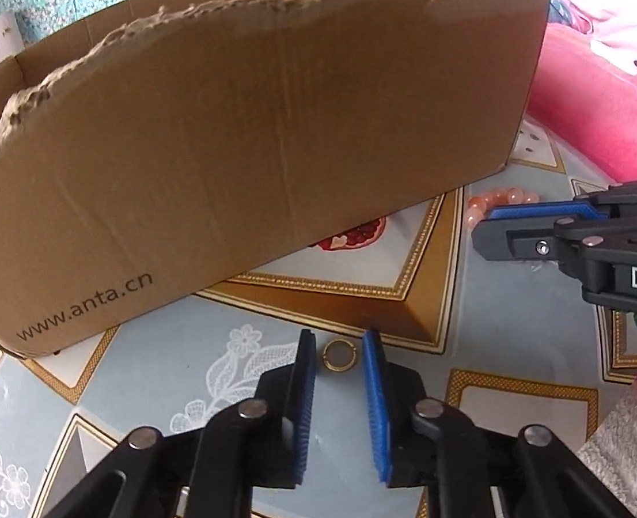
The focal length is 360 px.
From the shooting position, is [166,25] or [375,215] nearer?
[166,25]

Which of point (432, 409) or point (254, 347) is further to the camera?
point (254, 347)

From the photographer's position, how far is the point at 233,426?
0.239 feet

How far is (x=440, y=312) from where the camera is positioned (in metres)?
0.14

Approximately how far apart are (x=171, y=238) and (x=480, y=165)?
6.45 inches

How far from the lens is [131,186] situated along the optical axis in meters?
0.10

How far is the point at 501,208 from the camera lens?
0.470ft

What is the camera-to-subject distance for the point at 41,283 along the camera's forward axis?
4.33 inches

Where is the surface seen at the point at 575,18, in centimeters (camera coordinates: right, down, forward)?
(41.5, -39.5, 36.1)

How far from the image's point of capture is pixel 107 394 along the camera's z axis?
127 mm

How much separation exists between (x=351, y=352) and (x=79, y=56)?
0.30 m

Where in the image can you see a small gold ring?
(339,355)

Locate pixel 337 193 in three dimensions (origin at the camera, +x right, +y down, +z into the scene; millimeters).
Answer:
(8, -28, 152)

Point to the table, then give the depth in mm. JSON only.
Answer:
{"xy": [162, 377], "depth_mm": 132}

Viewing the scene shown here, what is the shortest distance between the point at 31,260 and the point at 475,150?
21.1 cm

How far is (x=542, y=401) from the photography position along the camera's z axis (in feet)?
0.37

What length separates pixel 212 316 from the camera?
15.0cm

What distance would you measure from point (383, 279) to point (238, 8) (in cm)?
12.1

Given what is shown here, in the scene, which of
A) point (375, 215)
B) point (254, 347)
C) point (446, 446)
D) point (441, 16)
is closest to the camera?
point (446, 446)

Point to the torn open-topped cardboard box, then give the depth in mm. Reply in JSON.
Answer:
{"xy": [219, 146], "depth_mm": 110}
